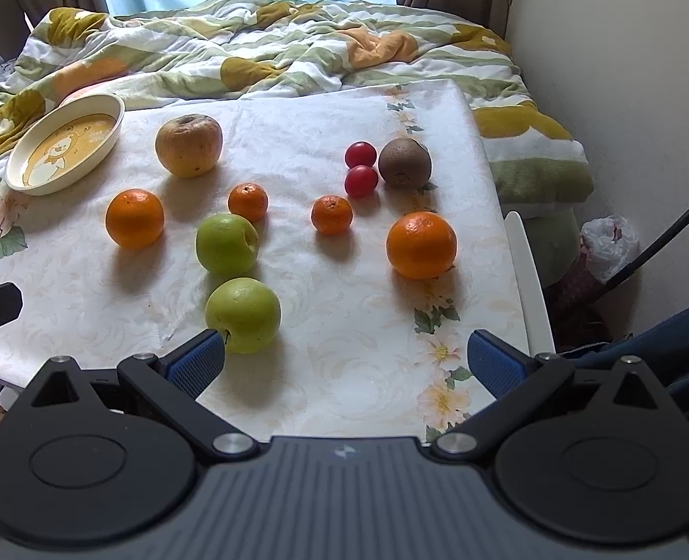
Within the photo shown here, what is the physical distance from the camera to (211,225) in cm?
27.7

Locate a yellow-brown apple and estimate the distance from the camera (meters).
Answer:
[189, 145], 0.320 meters

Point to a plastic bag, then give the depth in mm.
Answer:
(609, 241), 644 mm

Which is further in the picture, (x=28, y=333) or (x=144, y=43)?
(x=144, y=43)

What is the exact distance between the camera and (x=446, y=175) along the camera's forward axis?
36.7 cm

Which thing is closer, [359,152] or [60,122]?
[359,152]

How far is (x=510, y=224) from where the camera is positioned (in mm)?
311

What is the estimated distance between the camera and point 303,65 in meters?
0.715

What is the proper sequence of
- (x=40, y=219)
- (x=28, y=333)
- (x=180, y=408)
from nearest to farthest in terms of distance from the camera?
1. (x=180, y=408)
2. (x=28, y=333)
3. (x=40, y=219)

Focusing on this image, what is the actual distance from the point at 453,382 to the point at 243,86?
0.753 metres

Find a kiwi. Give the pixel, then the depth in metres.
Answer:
[405,162], 0.332 metres

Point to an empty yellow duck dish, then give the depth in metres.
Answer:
(67, 151), 0.385 metres

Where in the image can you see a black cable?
(686, 215)

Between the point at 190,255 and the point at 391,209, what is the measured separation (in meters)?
0.187

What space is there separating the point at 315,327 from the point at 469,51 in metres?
0.938

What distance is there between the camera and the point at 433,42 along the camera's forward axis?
88.2 cm

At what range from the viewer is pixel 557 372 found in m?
0.079

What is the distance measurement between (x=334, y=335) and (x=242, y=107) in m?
0.317

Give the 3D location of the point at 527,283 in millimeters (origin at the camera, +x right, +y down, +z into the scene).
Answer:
(145, 5, 279)

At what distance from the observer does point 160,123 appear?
0.415 m

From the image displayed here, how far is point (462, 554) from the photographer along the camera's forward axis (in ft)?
0.120

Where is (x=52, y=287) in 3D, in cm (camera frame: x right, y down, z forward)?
(-28.2, 1.5, 29.0)
